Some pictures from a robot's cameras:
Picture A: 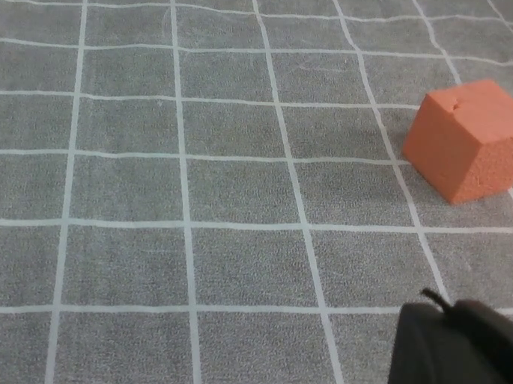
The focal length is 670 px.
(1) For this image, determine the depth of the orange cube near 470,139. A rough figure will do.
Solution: Roughly 28cm.
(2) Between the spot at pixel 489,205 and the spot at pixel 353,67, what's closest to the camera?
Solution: The closer one is the spot at pixel 489,205.
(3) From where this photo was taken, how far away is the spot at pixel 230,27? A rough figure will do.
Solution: Looks like 38cm.
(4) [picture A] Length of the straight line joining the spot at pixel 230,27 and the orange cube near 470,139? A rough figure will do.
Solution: I'd say 15cm.
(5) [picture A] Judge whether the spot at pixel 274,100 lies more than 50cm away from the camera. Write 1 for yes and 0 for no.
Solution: 0
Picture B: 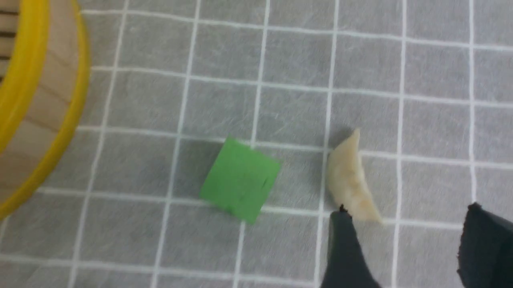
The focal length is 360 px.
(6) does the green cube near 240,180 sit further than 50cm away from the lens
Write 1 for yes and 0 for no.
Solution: 0
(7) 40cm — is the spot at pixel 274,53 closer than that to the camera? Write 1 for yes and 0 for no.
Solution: 1
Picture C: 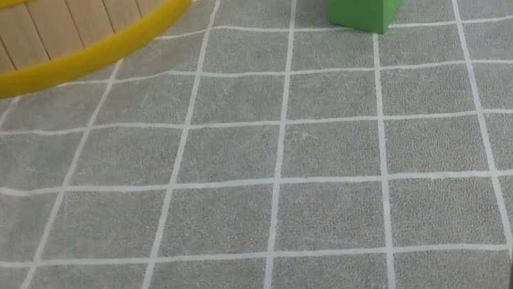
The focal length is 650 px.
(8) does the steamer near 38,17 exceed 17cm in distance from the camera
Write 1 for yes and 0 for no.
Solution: 1
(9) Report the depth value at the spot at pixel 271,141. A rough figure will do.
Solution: It's about 31cm away.
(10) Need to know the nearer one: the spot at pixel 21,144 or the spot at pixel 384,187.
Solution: The spot at pixel 384,187 is closest.
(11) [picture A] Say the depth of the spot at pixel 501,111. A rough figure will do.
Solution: About 30cm from the camera.
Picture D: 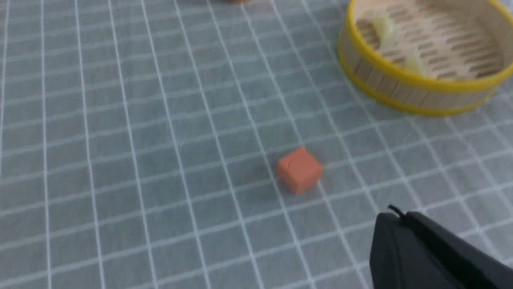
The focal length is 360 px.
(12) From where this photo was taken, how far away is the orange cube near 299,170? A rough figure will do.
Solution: 38cm, roughly.
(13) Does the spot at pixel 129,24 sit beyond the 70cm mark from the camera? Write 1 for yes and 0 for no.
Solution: 0
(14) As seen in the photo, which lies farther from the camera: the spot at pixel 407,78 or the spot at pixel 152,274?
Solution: The spot at pixel 407,78 is the farther one.
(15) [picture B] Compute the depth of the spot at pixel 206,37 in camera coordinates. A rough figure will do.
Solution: Somewhere near 25cm.
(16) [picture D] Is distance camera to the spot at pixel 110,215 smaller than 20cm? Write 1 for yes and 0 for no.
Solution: 0
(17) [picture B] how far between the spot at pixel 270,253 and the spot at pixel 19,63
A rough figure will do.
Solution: 17cm
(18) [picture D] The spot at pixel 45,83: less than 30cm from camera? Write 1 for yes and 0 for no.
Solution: 0
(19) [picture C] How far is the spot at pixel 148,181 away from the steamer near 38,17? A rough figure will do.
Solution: I'd say 11cm.
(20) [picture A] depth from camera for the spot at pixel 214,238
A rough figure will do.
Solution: The spot at pixel 214,238 sits about 27cm away.
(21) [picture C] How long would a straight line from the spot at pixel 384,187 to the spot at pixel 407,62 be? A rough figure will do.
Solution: Straight line: 9cm.
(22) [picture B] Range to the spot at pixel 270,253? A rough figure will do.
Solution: Around 23cm.
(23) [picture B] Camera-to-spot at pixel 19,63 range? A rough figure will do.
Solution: I'd estimate 18cm.
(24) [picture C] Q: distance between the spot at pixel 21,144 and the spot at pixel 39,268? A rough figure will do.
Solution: Straight line: 8cm.
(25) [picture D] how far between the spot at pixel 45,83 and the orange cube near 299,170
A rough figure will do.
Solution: About 35cm.
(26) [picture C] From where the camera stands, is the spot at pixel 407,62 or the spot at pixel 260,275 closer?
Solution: The spot at pixel 260,275 is nearer.
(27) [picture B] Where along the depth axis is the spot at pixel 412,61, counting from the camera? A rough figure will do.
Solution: Looks like 25cm.
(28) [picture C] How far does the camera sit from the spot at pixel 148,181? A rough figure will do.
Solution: I'd say 31cm.
